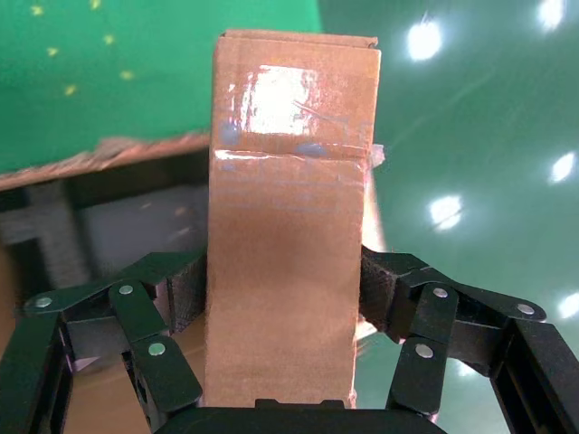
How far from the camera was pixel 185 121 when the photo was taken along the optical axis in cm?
54.8

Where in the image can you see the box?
[289,227]

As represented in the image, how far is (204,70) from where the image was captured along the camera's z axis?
55.3 centimetres

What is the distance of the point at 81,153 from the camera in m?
0.50

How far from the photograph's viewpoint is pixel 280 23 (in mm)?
587

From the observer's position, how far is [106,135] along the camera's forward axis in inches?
20.14
